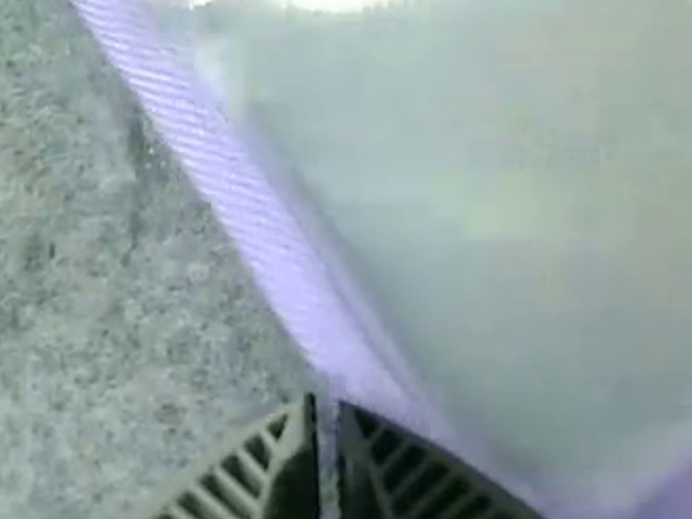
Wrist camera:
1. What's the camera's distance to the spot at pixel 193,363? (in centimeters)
15.9 centimeters
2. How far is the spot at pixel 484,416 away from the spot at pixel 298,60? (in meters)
0.069 meters
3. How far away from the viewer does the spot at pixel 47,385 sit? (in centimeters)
16.0 centimeters
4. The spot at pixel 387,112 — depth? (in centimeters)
16.2 centimeters
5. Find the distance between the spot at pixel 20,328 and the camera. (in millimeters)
163 millimeters
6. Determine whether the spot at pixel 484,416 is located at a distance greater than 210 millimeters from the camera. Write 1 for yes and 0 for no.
0
